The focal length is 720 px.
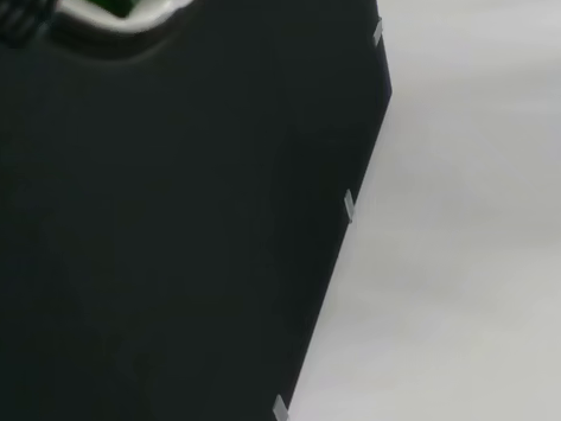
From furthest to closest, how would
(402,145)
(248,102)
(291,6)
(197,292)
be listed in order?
(402,145) > (291,6) > (248,102) > (197,292)

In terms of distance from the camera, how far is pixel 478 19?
3.694 feet

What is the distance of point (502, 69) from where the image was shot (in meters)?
1.04

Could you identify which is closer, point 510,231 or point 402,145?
point 510,231

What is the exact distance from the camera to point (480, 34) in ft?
3.61

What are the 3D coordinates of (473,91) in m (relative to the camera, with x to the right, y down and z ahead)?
(0.270, -0.167, 1.027)

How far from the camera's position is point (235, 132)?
0.64 meters

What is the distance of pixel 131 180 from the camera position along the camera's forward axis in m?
0.49

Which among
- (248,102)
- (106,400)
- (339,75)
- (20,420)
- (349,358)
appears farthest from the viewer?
(339,75)

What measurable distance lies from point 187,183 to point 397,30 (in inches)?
27.97

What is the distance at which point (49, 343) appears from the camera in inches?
16.95

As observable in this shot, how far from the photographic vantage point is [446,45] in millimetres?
1110

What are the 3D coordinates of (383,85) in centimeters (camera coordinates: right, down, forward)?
(15.1, -18.3, 106.4)

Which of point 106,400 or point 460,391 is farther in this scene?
point 460,391

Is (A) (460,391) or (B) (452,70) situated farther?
(B) (452,70)

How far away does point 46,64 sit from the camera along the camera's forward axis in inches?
16.11

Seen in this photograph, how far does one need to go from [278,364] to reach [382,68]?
491 mm

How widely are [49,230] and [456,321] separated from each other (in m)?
0.52

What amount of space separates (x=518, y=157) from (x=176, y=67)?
21.43 inches

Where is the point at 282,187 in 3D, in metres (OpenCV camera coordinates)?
(0.003, -0.023, 0.745)

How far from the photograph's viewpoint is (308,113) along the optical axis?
798 mm

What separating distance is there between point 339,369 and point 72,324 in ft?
1.39

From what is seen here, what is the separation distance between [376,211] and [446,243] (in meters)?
0.10
